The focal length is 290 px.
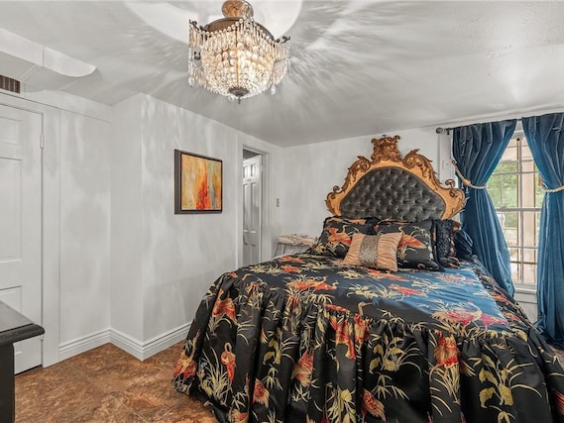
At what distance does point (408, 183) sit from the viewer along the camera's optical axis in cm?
320

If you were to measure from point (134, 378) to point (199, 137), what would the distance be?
7.17 feet

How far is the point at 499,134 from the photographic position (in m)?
2.90

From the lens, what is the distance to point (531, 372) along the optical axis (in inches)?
45.0

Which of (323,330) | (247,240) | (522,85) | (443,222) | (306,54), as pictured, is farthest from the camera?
(247,240)

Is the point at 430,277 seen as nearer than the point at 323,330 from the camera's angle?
No

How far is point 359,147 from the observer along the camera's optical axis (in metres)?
3.70

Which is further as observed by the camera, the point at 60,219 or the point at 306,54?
the point at 60,219

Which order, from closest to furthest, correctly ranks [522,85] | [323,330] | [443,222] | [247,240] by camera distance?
[323,330] < [522,85] < [443,222] < [247,240]

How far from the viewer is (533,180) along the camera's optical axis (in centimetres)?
302

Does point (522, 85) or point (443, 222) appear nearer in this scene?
point (522, 85)

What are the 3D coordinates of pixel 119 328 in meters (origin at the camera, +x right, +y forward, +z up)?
(-1.49, 2.63, -1.07)

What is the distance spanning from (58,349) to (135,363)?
64 cm

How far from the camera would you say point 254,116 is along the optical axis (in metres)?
3.02

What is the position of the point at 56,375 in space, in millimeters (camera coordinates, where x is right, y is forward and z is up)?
(-1707, 2165, -1243)

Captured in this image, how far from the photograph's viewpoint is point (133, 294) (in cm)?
251

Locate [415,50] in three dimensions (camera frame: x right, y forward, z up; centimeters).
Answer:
(82, 179, 99)

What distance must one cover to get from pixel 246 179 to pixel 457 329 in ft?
11.8

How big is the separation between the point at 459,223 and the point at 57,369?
368cm

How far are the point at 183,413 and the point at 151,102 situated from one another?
2372 millimetres

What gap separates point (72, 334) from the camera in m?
2.46

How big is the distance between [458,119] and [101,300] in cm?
394

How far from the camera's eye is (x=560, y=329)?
263 cm
